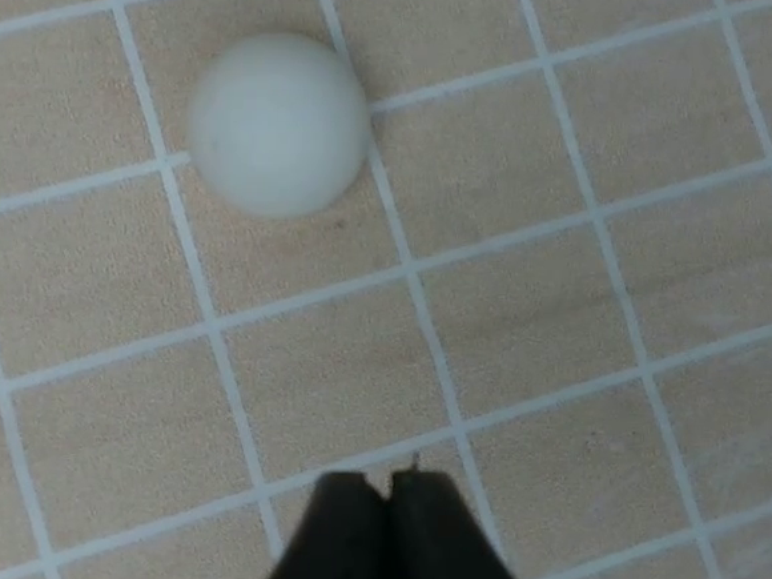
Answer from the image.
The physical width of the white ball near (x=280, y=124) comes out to 3.8 cm.
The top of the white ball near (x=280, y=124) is 3.4 cm above the floor.
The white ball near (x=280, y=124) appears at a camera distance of 24.7 cm.
